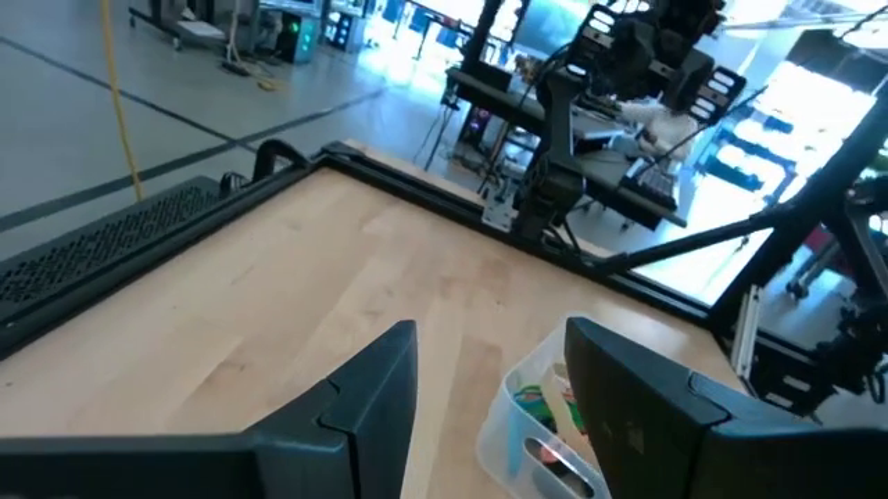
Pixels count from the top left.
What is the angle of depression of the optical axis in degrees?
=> 28
